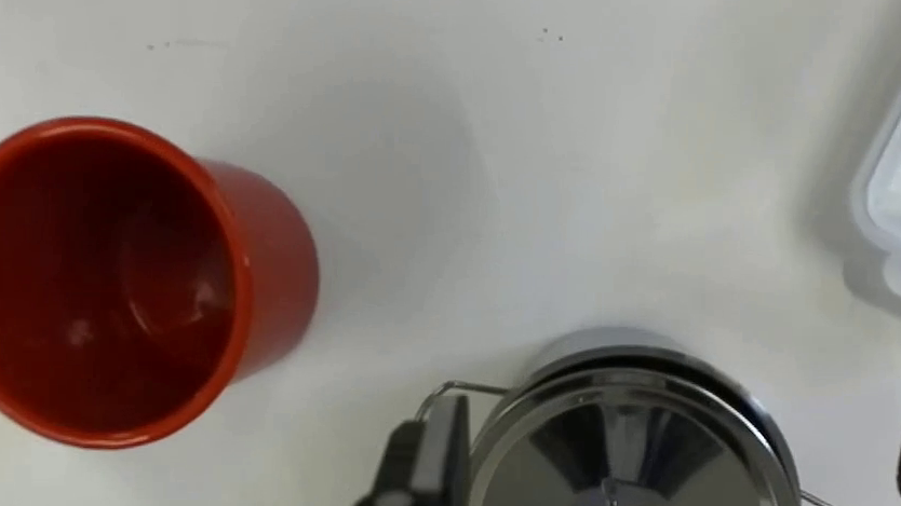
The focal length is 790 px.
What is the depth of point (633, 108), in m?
0.287
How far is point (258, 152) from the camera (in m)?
0.301
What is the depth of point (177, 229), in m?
0.299
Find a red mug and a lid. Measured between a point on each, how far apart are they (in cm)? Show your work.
Red mug: pixel (96, 281), depth ≈ 29.0 cm
Lid: pixel (683, 466), depth ≈ 21.6 cm
Offset across the image ≈ 20.8 cm
Depth offset = 29.0 - 21.6 = 7.4 cm
Distance = √(offset across the image² + depth offset²) = √(20.8² + 7.4²) = 22.1 cm
